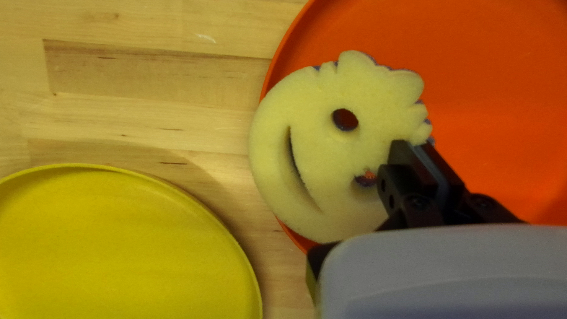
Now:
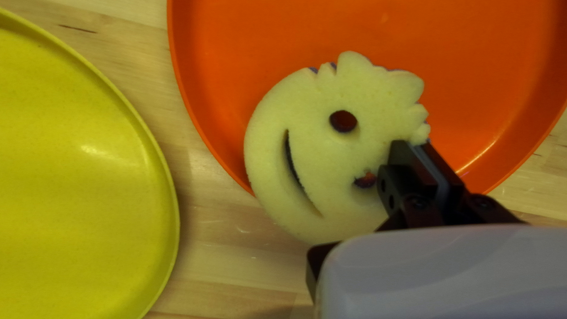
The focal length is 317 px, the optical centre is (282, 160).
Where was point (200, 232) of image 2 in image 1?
[278, 301]
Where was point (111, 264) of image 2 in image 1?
out of view
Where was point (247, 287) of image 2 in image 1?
out of view
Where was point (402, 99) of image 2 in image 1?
moved
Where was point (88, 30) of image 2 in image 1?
[178, 164]
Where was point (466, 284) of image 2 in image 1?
on the gripper
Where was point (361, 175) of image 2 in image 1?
moved
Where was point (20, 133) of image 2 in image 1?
[136, 244]
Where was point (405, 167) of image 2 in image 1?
on the gripper
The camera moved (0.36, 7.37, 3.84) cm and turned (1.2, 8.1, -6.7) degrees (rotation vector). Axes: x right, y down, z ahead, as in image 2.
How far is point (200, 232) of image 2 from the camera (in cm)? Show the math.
Match in image 1: (278, 301)
Lens distortion: small
Without the rotation = (278, 301) rotated by (-1.2, -8.1, 6.7) degrees = (215, 307)
Parallax in y = 307 − 232 = 75 px
Pixels from centre = 307 − 160 = 147 px
Depth = (focal length × move down − pixels from centre × move ahead) ÷ parallax = (317 × 7.37 − 147 × 3.84) ÷ 75 = (2336.29 − 564.48) ÷ 75 = 1771.81 ÷ 75 = 23.6 cm
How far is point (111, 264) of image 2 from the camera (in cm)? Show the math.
Match in image 1: out of view, so can't triangulate
Depth by eye ≈ 23.1 cm
